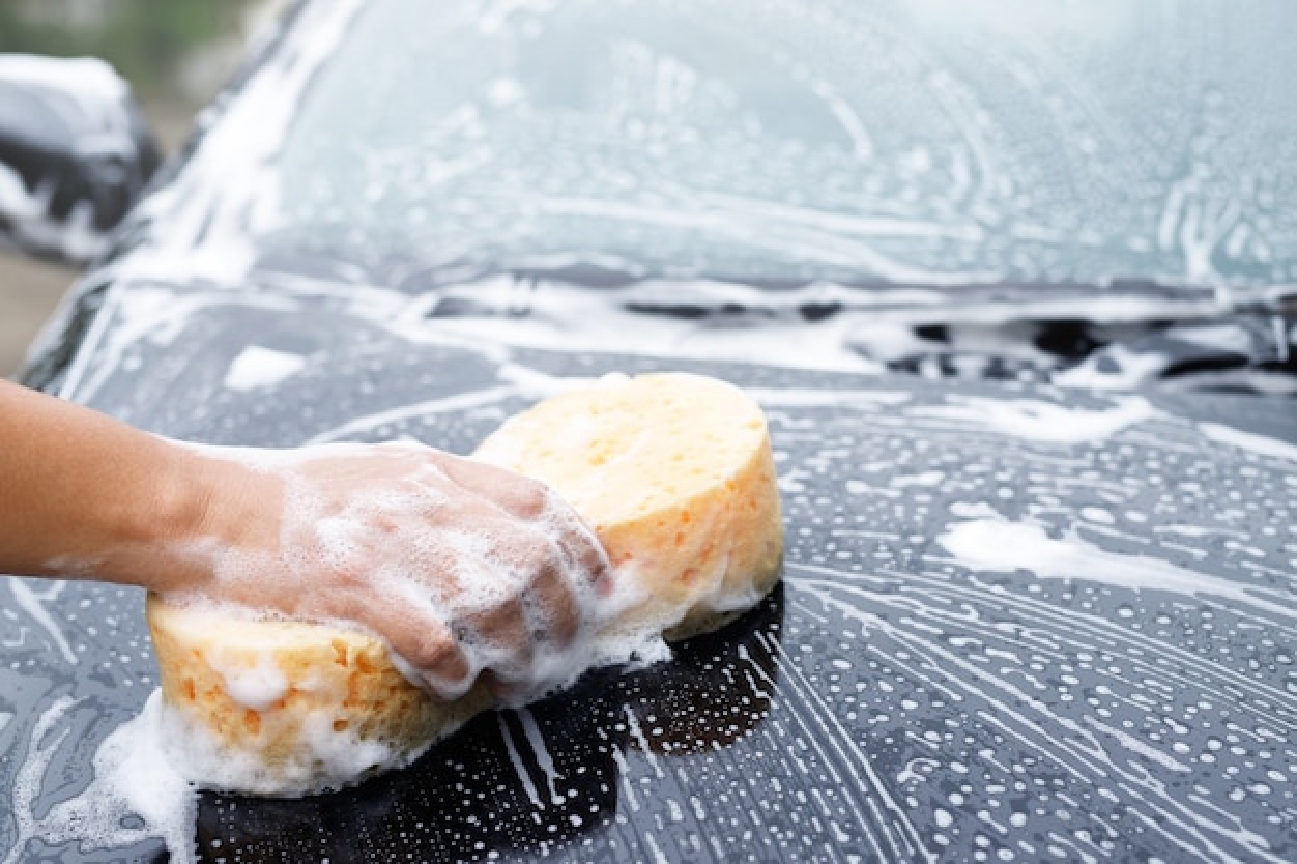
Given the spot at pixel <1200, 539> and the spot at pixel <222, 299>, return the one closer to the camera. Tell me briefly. The spot at pixel <1200, 539>, it seems.
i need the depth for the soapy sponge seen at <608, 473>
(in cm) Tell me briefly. It's 65.4 cm away.
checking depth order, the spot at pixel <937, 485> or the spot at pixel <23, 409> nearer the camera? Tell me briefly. Going with the spot at pixel <23, 409>.
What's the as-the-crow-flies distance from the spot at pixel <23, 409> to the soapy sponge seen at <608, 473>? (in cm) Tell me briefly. Approximately 17.6 cm.
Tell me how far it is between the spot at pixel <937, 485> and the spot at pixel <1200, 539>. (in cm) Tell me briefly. Just about 8.7 cm.
